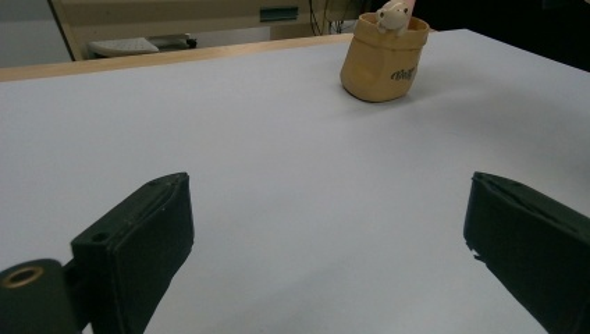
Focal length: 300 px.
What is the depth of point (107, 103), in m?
0.287
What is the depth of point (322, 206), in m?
0.209
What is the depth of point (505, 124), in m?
0.324
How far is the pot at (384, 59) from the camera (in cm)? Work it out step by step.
True size ~ 7.5 cm
Edge pixels: (350, 46), (416, 67)
Size in the image = sqrt((416 - 350)**2 + (67 - 46)**2) = 69 px
Distance = focal length * true size / size in the image = 300 * 7.5 / 69 = 32.6 cm
